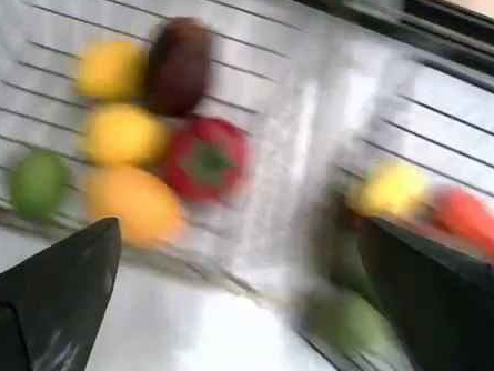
I need the width of the red apple at pixel (208, 161). In millimeters, please. Number only.
Answer: 63
